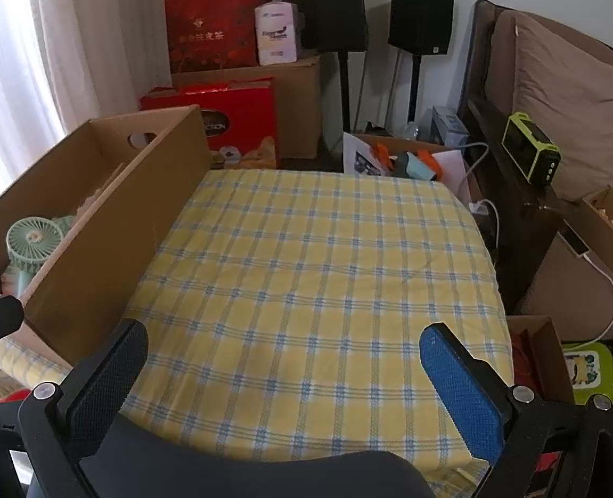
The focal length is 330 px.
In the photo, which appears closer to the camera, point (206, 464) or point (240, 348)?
point (206, 464)

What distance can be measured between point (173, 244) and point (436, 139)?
0.96 m

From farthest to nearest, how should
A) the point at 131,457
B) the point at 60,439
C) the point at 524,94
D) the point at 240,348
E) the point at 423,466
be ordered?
the point at 524,94
the point at 240,348
the point at 423,466
the point at 131,457
the point at 60,439

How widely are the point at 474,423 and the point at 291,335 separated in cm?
23.8

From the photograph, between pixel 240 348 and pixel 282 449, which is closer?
pixel 282 449

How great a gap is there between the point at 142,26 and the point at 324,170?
59.5 centimetres

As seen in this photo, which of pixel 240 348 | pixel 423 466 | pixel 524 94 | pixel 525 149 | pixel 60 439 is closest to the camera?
pixel 60 439

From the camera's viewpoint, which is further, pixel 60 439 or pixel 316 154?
pixel 316 154

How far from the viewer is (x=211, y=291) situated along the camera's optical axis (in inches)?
13.14

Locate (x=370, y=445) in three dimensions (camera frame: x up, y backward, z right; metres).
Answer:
(-0.156, -0.222, 0.053)

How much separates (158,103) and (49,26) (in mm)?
361

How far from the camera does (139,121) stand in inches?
18.10

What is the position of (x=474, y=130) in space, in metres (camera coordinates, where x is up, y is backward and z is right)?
(0.357, -0.878, 0.531)

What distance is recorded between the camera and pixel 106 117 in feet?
1.51

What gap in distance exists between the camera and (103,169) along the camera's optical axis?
518 mm

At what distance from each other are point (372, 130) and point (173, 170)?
81.6 centimetres

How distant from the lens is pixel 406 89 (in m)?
1.03

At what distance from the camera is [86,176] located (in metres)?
0.48

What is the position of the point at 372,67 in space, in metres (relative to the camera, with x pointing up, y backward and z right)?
(0.632, -1.007, 0.241)

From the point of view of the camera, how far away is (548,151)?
455mm

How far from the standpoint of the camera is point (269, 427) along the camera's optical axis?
0.764 feet

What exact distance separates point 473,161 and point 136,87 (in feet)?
2.96

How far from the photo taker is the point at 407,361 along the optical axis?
27.6 cm
